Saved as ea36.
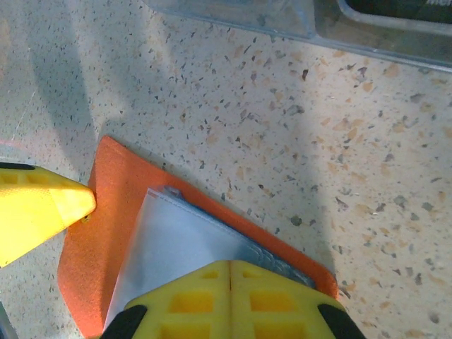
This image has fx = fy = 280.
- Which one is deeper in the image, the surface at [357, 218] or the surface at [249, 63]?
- The surface at [249, 63], I'd say.
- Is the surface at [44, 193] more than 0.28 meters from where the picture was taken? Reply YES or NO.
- NO
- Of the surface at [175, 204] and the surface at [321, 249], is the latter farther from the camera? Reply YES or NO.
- NO
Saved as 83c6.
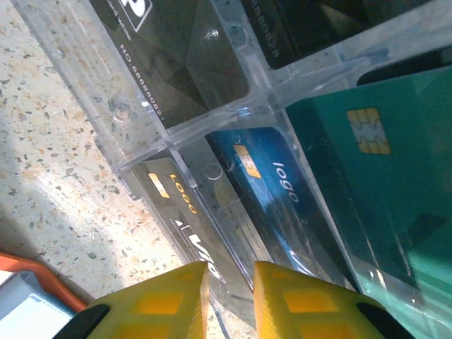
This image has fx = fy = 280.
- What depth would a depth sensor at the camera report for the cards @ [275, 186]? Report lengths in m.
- I'd estimate 0.078 meters.
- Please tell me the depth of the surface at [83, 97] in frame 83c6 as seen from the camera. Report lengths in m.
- Its depth is about 0.118 meters.
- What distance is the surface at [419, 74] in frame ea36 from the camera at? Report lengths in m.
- Roughly 0.072 meters from the viewpoint.
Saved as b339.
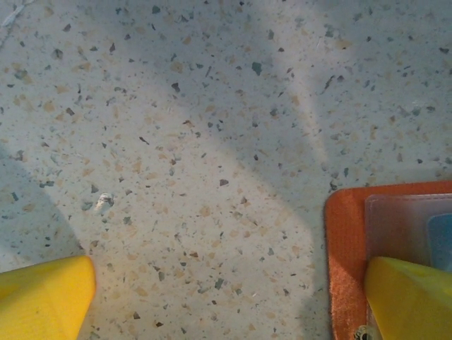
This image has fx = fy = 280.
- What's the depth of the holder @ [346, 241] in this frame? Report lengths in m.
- Approximately 0.094 meters.
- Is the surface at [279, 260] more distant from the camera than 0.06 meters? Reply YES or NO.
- YES
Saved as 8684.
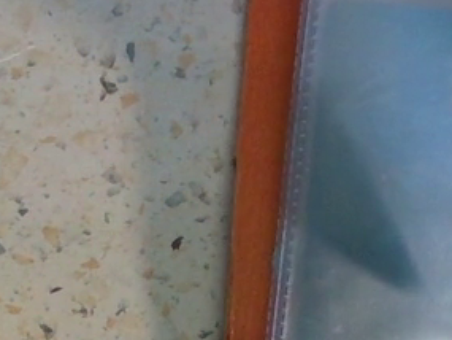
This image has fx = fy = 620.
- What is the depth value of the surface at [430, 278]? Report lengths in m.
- Looks like 0.111 meters.
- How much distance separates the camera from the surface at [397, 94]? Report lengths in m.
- Roughly 0.106 meters.
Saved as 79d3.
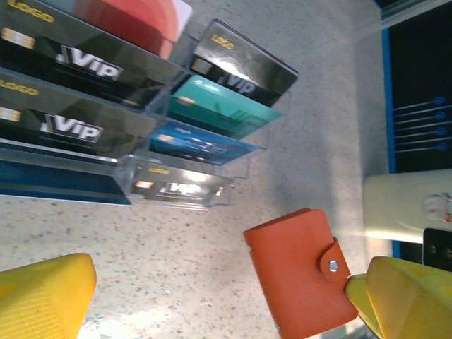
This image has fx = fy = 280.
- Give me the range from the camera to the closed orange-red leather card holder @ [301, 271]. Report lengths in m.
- I'd say 0.238 meters.
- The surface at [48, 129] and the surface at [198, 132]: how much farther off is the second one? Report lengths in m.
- Roughly 0.037 meters farther from the camera.
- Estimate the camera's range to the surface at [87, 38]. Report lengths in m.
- About 0.135 meters from the camera.
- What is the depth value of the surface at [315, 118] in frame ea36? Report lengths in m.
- Depth: 0.088 meters.
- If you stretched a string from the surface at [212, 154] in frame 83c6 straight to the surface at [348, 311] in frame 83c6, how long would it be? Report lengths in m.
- I'd say 0.054 meters.
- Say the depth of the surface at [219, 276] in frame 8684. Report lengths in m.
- About 0.105 meters.
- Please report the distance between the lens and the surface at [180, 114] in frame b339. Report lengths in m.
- That's 0.093 meters.
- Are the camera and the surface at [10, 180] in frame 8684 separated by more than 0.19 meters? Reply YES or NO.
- NO
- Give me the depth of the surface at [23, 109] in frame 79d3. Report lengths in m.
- Its depth is about 0.144 meters.
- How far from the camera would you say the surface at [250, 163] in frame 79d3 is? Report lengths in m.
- Roughly 0.334 meters.
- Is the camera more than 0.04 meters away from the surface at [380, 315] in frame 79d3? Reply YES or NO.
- YES
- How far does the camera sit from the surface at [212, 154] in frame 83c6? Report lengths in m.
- Around 0.086 meters.
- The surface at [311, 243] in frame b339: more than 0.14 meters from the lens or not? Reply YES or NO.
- NO
